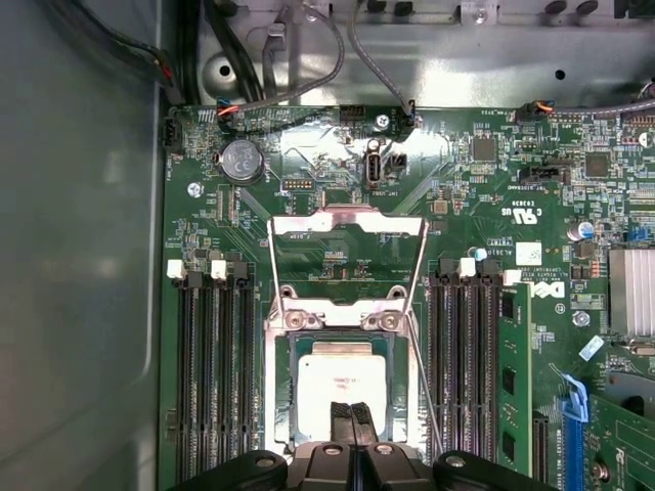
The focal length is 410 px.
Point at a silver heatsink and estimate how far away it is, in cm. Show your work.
Location: (630, 266)
Opposite edges: (631, 250), (631, 338)
Span in pixels = 338 - 250 = 88 px
Real span: about 4.2 cm
Depth = focal length * real span / span in pixels = 410 * 4.2 / 88 = 19.6 cm
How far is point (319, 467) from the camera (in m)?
0.099
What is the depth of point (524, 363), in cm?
17.2
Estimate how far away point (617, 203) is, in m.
0.205
